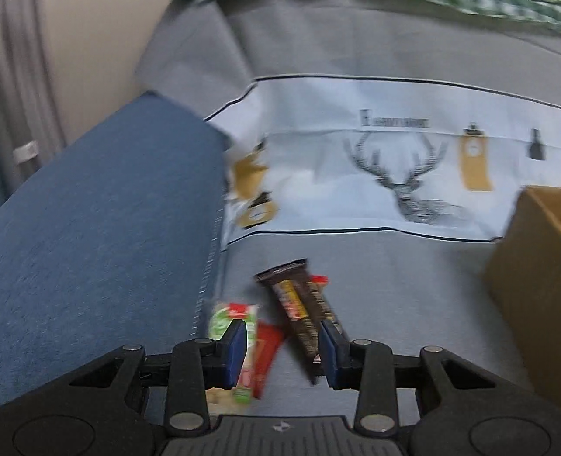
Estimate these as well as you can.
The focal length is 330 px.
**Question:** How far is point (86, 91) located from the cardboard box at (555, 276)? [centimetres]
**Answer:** 94.1 cm or so.

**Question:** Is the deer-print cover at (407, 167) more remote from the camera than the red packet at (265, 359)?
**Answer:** yes

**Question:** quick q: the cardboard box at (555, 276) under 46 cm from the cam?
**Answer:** yes

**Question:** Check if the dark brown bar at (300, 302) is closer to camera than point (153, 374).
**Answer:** no

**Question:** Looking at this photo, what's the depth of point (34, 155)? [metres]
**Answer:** The camera is 0.470 m from point (34, 155).

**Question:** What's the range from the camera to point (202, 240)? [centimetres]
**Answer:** It's about 31.1 cm away.

